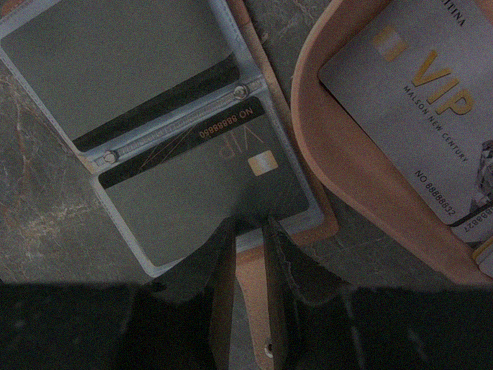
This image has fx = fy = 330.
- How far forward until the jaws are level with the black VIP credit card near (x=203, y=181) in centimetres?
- 1.4 centimeters.
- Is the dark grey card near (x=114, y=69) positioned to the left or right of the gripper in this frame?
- Left.
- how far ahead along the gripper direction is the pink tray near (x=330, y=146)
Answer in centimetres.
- 0.8 centimeters.
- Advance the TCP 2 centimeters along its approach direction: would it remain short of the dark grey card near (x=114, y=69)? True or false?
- True.
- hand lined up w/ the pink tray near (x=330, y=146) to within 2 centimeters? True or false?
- False.
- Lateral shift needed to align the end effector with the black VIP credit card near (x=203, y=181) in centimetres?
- 2.1 centimeters left.
